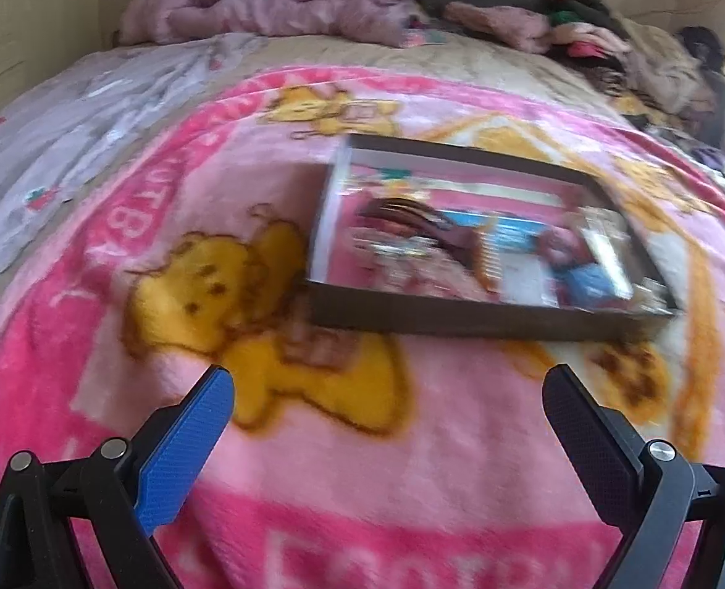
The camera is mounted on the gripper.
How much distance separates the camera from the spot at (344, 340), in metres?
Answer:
0.247 metres
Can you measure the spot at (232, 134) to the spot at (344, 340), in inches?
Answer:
13.7 inches
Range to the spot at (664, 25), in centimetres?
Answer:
127.2 centimetres
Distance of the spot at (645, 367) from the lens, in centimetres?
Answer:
24.3 centimetres
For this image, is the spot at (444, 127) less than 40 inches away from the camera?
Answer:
yes
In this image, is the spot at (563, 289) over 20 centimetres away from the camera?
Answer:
yes
